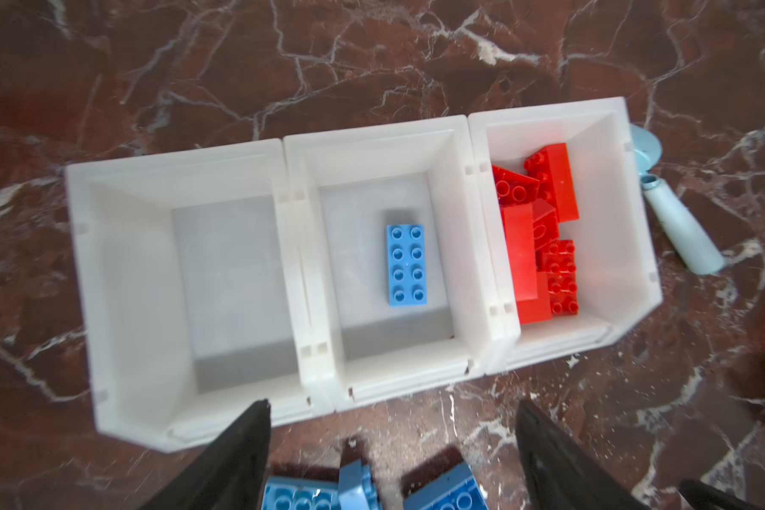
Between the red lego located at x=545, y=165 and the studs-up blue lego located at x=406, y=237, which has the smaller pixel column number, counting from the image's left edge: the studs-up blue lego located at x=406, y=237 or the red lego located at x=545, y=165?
the studs-up blue lego

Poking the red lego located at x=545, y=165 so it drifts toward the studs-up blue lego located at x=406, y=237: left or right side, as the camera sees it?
right

